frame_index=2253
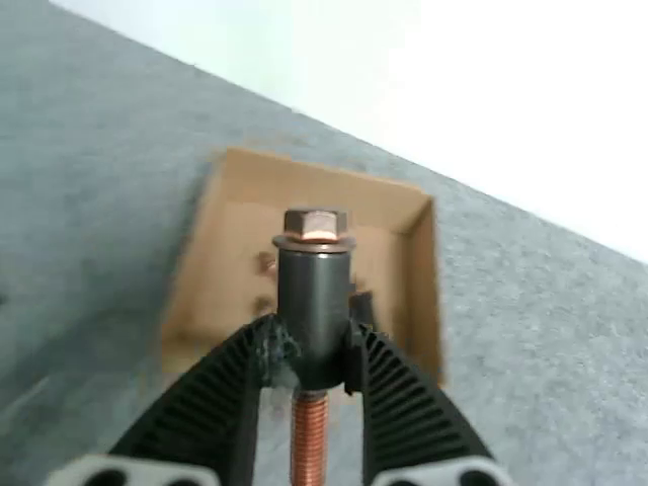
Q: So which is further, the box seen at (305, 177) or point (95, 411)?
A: It would be the box seen at (305, 177).
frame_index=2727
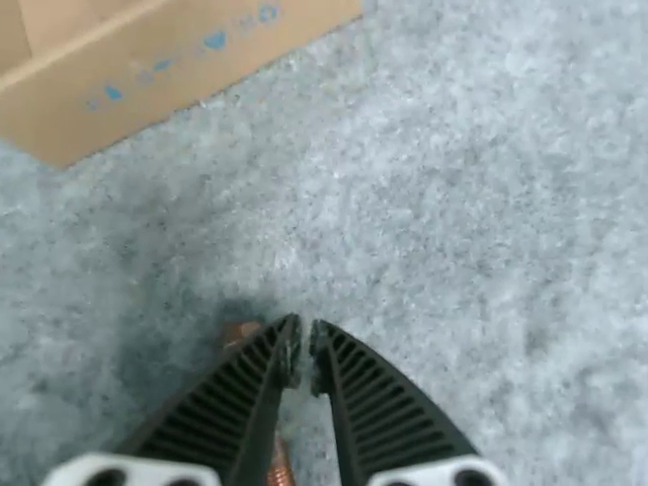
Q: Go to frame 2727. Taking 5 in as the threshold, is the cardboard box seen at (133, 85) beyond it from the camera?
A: yes
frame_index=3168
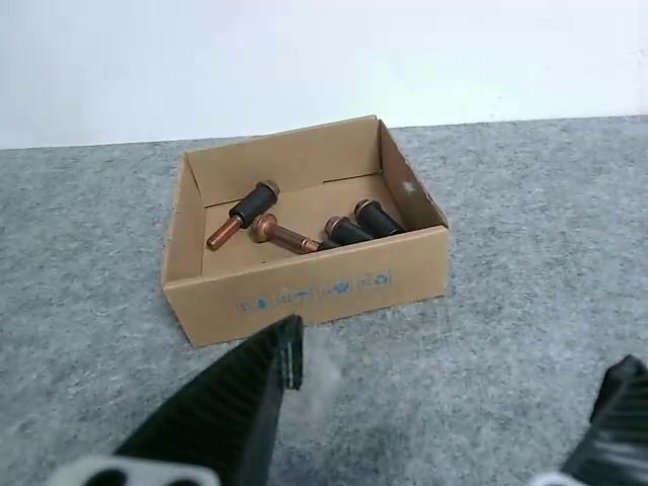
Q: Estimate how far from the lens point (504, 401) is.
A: Around 8 in.
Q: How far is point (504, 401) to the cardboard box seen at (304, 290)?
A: ~4 in
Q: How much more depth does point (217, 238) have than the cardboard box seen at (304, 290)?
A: 3 in.
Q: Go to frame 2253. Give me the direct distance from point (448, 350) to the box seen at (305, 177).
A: The distance is about 6 in.
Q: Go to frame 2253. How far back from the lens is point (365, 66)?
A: Point (365, 66) sits about 15 in away.
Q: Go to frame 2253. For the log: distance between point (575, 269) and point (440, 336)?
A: roughly 7 in
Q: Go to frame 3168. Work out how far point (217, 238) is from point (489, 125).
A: About 11 in.
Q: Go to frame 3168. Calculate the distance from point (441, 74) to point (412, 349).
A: The distance is about 11 in.
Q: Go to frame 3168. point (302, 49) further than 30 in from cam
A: no
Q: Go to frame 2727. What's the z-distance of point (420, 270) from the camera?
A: 6 in.
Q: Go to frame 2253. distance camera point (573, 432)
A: Somewhere near 12 in.
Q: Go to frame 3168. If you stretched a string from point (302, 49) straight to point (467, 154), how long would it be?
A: Approximately 7 in.
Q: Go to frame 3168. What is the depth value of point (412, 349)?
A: The camera is 10 in from point (412, 349).
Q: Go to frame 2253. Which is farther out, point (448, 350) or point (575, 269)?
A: That's point (575, 269).
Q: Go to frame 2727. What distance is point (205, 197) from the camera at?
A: I'd estimate 7 in.
